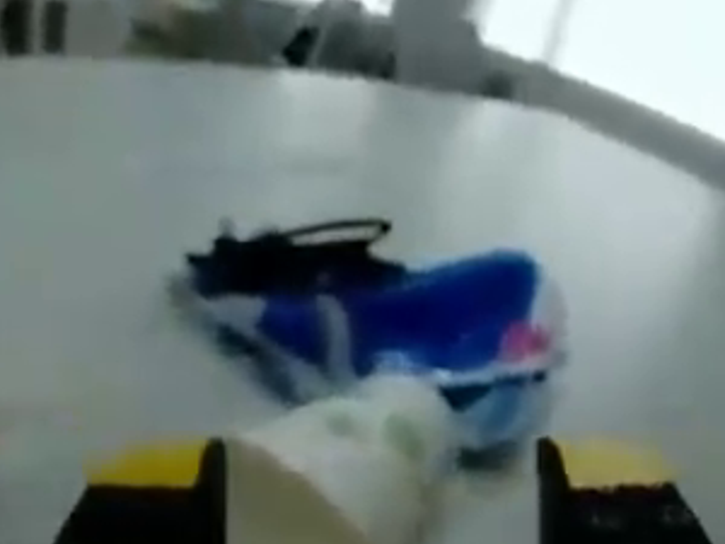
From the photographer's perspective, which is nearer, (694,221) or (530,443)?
(530,443)

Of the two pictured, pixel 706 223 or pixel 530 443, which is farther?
pixel 706 223

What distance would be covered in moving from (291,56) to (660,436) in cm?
256.6

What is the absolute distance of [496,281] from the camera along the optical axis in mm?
290

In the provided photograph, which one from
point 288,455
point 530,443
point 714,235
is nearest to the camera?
point 288,455

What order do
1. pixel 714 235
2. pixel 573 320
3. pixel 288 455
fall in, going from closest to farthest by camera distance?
pixel 288 455 < pixel 573 320 < pixel 714 235

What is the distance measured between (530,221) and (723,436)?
1.169 feet

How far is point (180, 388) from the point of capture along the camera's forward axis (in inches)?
9.12

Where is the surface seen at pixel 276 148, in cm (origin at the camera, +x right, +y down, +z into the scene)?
(-10.2, -14.4, 59.0)

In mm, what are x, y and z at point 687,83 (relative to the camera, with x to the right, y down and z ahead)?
(1516, -848, 1930)

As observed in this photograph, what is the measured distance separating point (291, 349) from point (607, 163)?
1.155 m

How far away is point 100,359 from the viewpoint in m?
0.231

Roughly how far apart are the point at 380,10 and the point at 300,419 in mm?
3552

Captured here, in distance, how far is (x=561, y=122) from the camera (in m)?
1.643

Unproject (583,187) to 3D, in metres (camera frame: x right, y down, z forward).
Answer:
(0.391, -0.145, 0.843)

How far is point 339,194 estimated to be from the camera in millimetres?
506

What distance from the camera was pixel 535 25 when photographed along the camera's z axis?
2445mm

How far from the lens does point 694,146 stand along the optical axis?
6.459ft

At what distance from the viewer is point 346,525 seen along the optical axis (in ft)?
0.422

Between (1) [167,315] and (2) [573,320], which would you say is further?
(2) [573,320]

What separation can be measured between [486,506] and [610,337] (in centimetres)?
22.6

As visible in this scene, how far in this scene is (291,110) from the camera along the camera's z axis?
2.547ft

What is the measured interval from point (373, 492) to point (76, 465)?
12.4 cm
